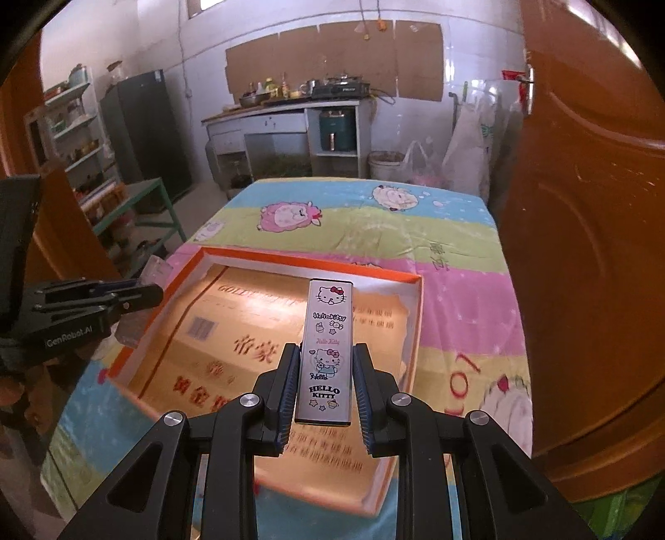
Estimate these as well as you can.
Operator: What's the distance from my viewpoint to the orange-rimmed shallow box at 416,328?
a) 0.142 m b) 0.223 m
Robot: b)
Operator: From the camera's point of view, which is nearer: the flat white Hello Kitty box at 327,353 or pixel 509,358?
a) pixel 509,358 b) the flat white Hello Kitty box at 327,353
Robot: b)
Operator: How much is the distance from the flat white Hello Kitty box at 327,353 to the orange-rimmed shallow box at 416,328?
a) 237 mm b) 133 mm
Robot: b)
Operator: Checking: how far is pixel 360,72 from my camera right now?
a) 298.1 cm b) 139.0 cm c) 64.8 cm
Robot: b)
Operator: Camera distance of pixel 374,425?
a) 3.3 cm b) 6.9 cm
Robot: b)
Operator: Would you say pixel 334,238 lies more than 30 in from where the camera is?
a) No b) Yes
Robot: a)
